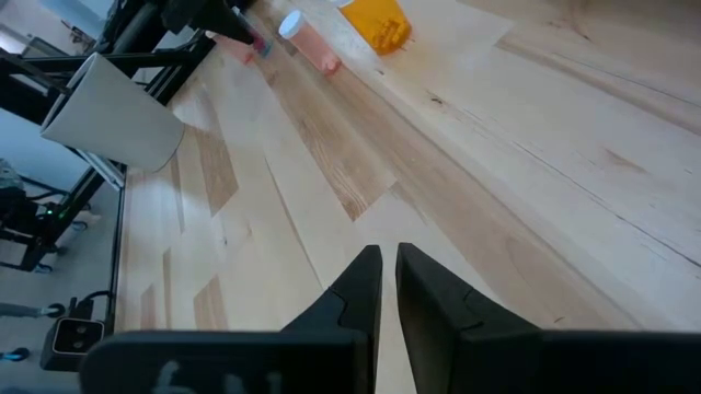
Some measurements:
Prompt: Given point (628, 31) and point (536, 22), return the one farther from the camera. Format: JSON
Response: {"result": "point (536, 22)"}

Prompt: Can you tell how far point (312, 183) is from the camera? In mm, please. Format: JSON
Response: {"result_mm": 297}

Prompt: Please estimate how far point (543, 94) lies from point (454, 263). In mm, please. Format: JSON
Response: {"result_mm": 109}

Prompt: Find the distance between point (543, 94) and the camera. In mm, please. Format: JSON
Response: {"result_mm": 203}

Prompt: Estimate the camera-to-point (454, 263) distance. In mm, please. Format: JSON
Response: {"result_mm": 193}

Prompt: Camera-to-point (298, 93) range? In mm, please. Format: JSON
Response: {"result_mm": 375}

